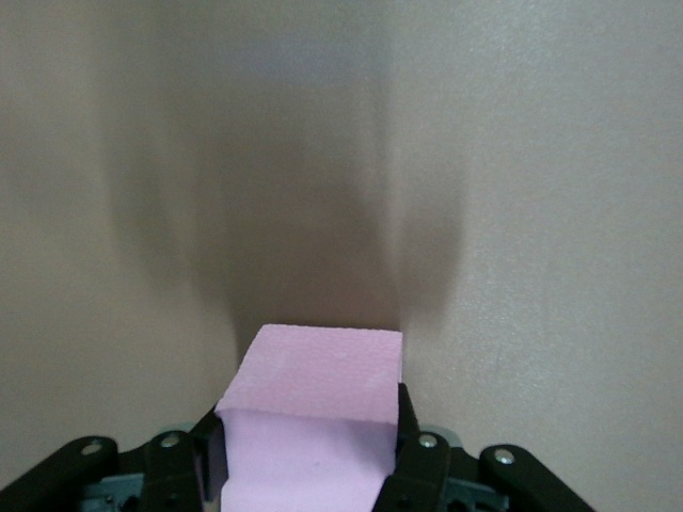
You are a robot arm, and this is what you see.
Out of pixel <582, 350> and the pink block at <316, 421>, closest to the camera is the pink block at <316, 421>.
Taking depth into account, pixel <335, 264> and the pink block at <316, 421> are 7 centimetres apart.
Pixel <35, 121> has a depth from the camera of 17 centimetres.
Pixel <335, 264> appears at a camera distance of 17 centimetres.
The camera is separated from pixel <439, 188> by 16 centimetres.
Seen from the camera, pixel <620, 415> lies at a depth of 17 centimetres.
